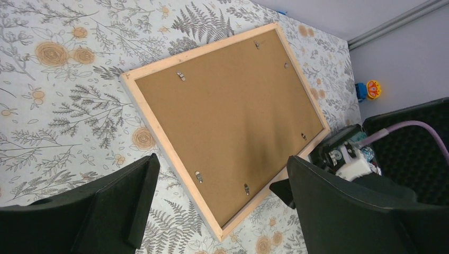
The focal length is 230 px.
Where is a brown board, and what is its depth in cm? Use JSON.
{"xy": [238, 116], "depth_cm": 49.6}
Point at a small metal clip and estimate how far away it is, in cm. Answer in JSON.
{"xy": [197, 173], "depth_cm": 41.7}
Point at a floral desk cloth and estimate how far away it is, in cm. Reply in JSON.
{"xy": [75, 134], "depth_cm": 33.2}
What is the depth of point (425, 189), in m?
0.621
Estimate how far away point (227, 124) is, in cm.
47.8
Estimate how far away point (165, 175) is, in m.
0.392
